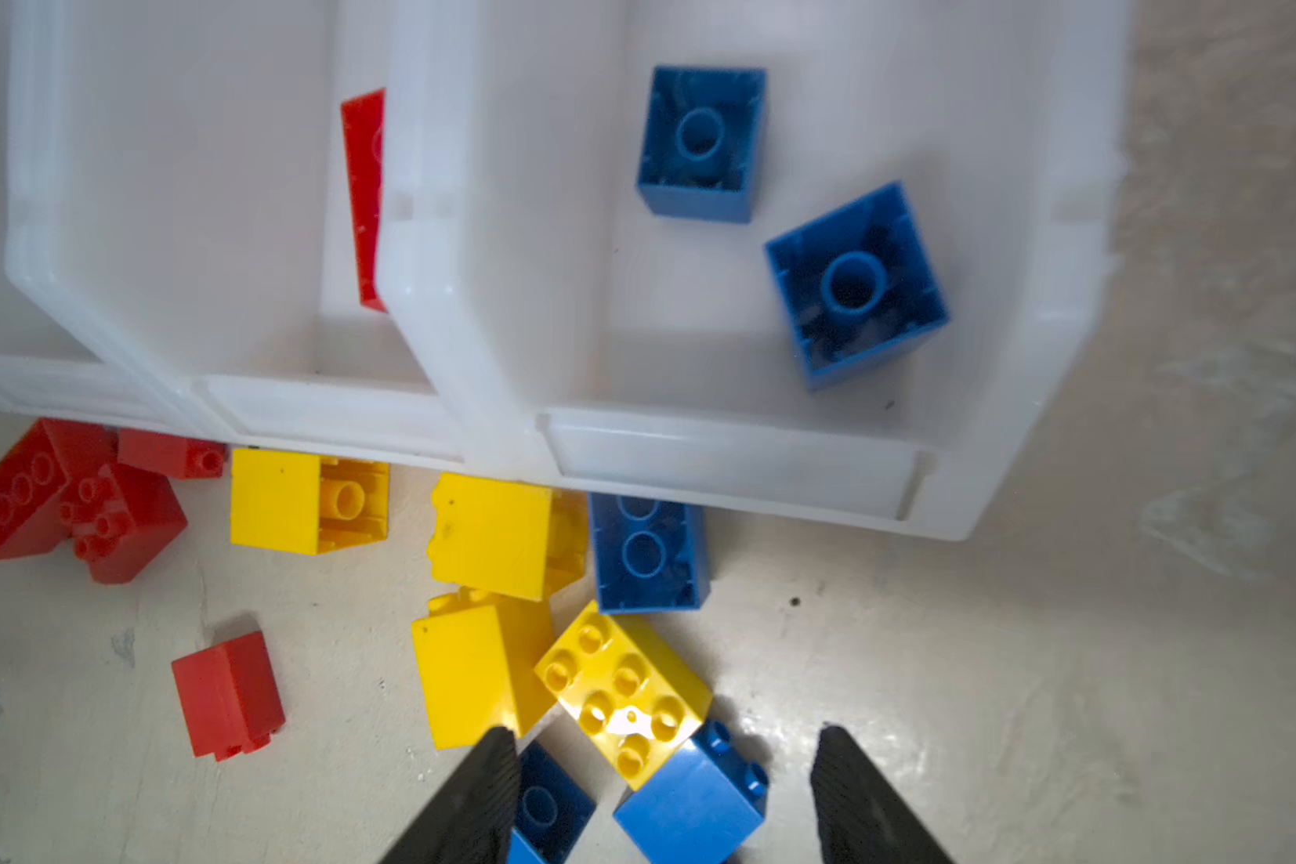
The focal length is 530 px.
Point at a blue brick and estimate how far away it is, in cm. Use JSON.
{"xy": [691, 810], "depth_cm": 16.3}
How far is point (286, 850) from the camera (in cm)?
22.6
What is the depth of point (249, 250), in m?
0.182
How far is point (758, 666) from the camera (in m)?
0.174
